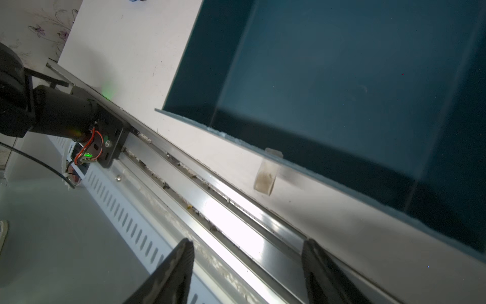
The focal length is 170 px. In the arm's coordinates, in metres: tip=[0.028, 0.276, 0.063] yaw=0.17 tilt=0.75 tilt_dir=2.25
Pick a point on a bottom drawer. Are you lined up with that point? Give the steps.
Bottom drawer: pixel (355, 79)
Going straight down, the gripper lands at: (271, 225)
Gap right in the picture ≈ 0.070 m
Gap up in the picture ≈ 0.109 m
Picture right, in the arm's axes = (cos(yaw), sin(yaw)) = (cos(0.17), sin(0.17)) = (0.986, 0.169)
Picture up, in the arm's axes = (-sin(yaw), cos(yaw)) = (-0.169, 0.986)
Move = gap right × picture right + gap up × picture up = 0.070 × (0.986, 0.169) + 0.109 × (-0.169, 0.986) = (0.051, 0.119) m
New position = tip + move = (0.028, 0.276) + (0.051, 0.119) = (0.079, 0.395) m
Length of the move = √(0.051² + 0.119²) = 0.129 m
Lined up (within 0.02 m)? 0.129 ≥ 0.02, so no
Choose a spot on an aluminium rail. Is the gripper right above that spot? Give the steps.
Aluminium rail: pixel (230, 215)
Going straight down, the gripper lands at: (271, 225)
Gap right in the picture ≈ -0.040 m
Gap up in the picture ≈ 0.004 m
Picture right, in the arm's axes = (cos(yaw), sin(yaw)) = (cos(0.17), sin(0.17)) = (0.986, 0.169)
Picture up, in the arm's axes = (-sin(yaw), cos(yaw)) = (-0.169, 0.986)
Move = gap right × picture right + gap up × picture up = -0.040 × (0.986, 0.169) + 0.004 × (-0.169, 0.986) = (-0.040, -0.003) m
New position = tip + move = (0.028, 0.276) + (-0.040, -0.003) = (-0.012, 0.273) m
Length of the move = √((-0.040)² + (-0.003)²) = 0.040 m
Lined up (within 0.02 m)? 0.040 ≥ 0.02, so no
